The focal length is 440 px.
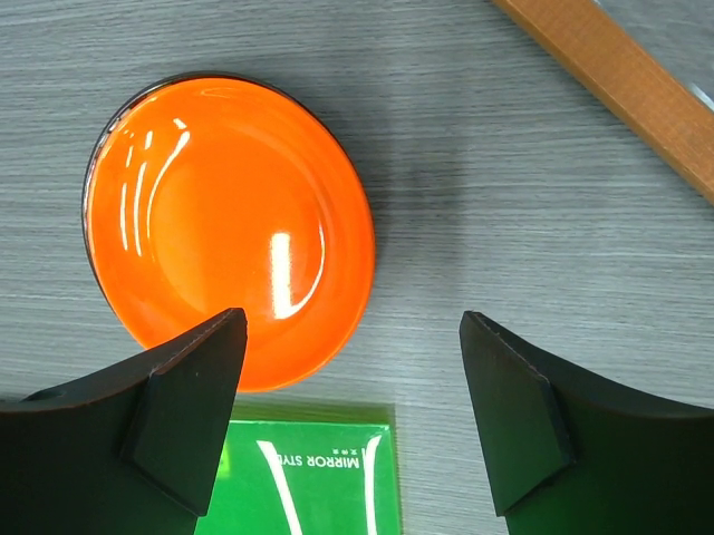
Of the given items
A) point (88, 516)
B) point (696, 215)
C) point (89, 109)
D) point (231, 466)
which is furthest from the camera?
point (231, 466)

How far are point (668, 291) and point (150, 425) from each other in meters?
0.220

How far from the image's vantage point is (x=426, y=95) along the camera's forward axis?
20.2 cm

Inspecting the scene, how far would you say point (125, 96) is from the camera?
0.761 ft

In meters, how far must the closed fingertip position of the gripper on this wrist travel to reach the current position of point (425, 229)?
0.085

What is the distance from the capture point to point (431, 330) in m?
0.228

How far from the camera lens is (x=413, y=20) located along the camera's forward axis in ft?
0.643

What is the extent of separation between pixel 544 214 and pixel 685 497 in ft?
0.549

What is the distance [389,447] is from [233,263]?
5.10 inches

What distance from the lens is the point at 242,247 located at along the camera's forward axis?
0.729 feet

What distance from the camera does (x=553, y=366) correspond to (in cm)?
9.5

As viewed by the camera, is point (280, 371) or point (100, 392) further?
point (280, 371)

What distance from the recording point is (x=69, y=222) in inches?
10.11

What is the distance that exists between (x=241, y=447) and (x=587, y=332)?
0.659ft

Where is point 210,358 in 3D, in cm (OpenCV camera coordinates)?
(-3.9, 2.4, 11.5)

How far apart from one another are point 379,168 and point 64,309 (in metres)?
0.217

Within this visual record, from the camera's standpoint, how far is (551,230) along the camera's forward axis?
0.673 feet

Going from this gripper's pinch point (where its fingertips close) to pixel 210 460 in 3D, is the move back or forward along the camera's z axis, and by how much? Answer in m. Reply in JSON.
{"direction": "back", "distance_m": 0.033}

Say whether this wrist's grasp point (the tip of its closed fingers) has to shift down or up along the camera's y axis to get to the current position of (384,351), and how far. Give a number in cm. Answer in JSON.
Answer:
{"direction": "down", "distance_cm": 2.8}

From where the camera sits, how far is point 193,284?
233mm

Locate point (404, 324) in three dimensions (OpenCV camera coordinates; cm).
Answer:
(2.4, 3.0, 23.0)

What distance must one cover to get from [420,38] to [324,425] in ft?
0.659

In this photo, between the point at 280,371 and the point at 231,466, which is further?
the point at 231,466

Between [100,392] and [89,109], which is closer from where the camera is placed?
[100,392]

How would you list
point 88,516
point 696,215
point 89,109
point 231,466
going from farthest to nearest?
point 231,466 > point 89,109 > point 696,215 > point 88,516

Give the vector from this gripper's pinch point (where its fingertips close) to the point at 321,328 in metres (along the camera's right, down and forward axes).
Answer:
(-0.015, 0.011, 0.061)

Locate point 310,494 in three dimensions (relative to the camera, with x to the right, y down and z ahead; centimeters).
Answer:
(-2.8, 13.4, 25.7)
